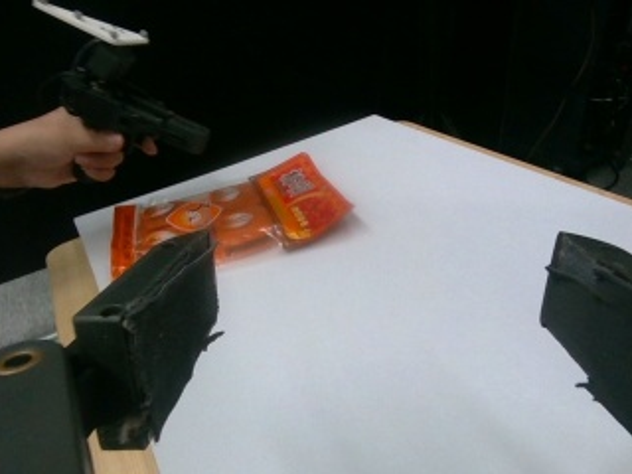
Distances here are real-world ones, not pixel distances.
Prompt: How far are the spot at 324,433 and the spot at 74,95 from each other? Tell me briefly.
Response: About 37.5 centimetres.

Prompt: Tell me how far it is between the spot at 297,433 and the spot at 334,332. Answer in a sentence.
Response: I get 8.9 centimetres.

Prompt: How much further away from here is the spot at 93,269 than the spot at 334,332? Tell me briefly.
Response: About 12.7 centimetres further away.

